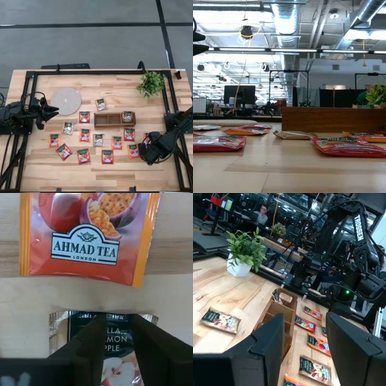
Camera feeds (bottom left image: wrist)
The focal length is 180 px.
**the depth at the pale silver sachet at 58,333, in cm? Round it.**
Close to 11 centimeters.

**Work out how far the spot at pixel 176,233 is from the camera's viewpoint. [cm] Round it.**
It's 9 centimeters away.

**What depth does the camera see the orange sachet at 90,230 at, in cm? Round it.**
Around 9 centimeters.

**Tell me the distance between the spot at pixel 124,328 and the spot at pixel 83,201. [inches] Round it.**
They're about 3 inches apart.

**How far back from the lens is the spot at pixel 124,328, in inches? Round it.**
Around 4 inches.

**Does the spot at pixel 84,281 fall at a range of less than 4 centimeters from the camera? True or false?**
false

